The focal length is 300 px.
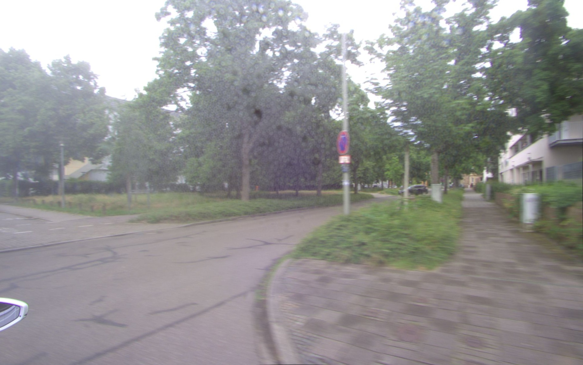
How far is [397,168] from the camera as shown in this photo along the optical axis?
2191 inches

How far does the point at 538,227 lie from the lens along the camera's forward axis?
830 centimetres

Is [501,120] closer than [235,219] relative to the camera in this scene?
No

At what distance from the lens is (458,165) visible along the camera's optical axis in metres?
32.3

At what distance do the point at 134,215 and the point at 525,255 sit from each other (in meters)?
16.2

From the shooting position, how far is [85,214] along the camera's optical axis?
15588mm

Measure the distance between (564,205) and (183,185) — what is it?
48495mm

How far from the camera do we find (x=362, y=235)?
237 inches

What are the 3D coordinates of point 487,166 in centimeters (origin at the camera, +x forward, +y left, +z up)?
(7345, -4810, 506)

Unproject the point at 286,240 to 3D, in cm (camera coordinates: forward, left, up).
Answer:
(886, 17, -149)

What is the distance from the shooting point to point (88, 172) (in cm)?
4353

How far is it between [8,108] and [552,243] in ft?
108

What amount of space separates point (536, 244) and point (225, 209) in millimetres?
12694

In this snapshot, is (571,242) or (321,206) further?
(321,206)

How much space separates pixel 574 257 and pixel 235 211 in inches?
530

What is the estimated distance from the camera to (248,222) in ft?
44.1

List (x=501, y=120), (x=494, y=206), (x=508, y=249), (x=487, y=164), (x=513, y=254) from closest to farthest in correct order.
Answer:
(x=513, y=254) → (x=508, y=249) → (x=501, y=120) → (x=494, y=206) → (x=487, y=164)

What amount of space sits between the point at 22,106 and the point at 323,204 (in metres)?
24.8

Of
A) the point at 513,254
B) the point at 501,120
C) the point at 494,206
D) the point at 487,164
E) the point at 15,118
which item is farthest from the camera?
the point at 487,164

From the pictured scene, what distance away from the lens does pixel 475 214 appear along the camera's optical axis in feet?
47.9

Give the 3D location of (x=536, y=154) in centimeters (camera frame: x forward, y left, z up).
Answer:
(2802, -2297, 302)

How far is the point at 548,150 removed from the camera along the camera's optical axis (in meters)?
24.4

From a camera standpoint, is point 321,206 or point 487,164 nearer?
point 321,206
